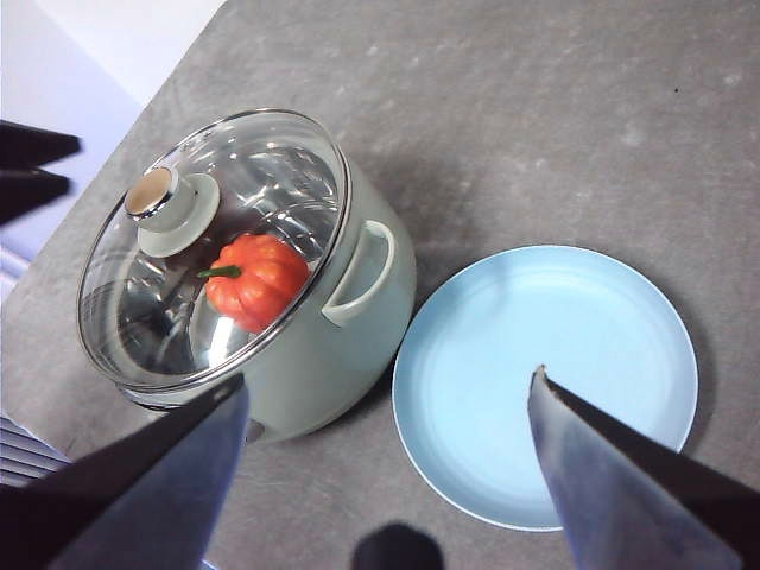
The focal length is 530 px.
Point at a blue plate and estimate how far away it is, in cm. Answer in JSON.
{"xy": [568, 309], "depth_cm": 39.3}
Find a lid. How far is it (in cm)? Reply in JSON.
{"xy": [263, 171], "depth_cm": 46.8}
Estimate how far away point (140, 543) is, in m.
0.083
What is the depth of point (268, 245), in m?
0.424
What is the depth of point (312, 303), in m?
0.335
